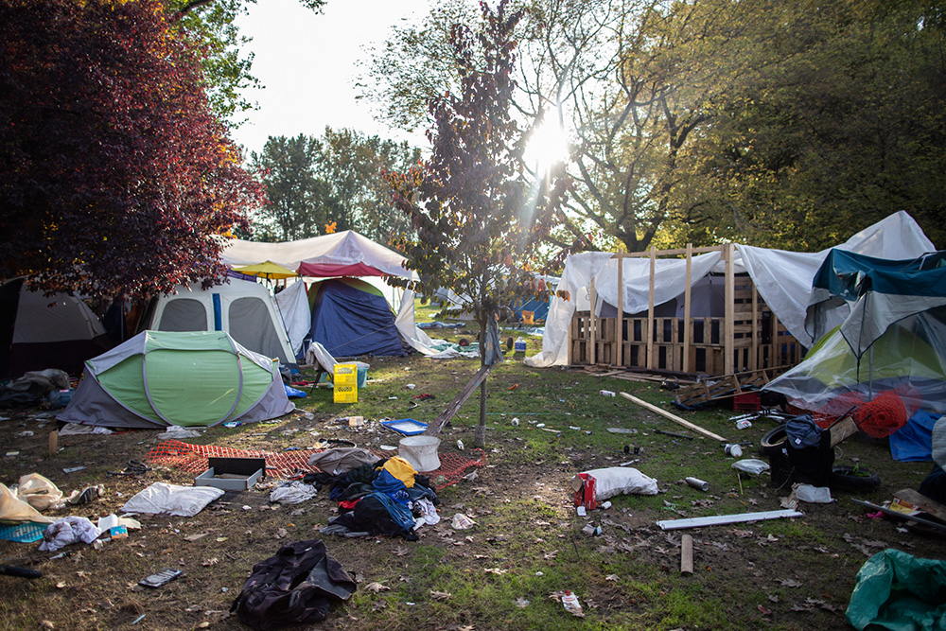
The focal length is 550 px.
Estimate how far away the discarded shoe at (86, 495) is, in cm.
506.6
